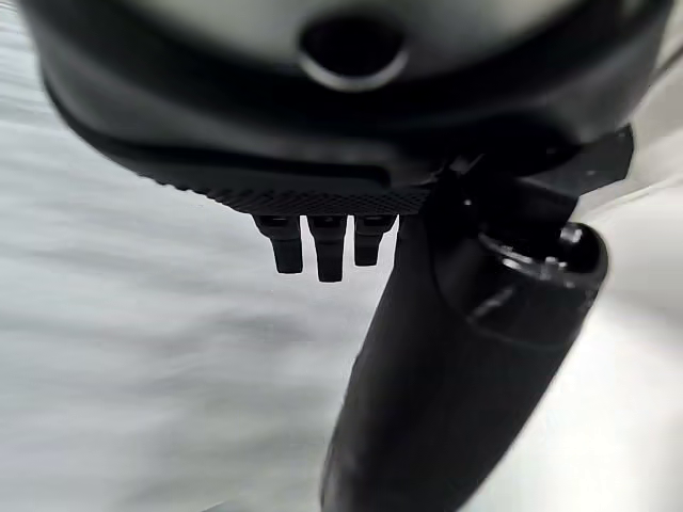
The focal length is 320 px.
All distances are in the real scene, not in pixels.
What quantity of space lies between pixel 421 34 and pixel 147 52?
36mm

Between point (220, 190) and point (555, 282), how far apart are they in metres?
0.070

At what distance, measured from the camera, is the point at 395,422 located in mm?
76

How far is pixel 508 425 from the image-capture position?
0.066 metres

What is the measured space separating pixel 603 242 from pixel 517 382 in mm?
32

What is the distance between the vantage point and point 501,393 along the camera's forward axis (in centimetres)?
6.2

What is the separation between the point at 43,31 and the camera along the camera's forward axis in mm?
39

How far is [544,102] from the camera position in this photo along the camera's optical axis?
48mm

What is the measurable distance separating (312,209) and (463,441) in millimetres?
65

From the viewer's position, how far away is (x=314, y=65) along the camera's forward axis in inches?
1.79

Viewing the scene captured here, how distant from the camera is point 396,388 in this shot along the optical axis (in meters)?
0.074

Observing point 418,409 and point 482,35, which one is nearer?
point 482,35

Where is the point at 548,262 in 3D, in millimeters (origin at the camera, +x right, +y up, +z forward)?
(33, 1, 55)

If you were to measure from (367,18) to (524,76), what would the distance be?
0.076 feet

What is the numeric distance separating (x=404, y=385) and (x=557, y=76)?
62 millimetres

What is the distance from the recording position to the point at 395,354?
0.238 ft

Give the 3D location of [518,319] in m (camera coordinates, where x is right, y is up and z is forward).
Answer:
(0.028, -0.009, 0.056)

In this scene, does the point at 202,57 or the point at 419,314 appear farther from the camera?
the point at 419,314

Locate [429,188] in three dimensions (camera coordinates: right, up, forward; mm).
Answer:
(15, 17, 66)

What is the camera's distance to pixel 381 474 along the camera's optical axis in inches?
3.26

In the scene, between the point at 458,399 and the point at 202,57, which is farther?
the point at 458,399
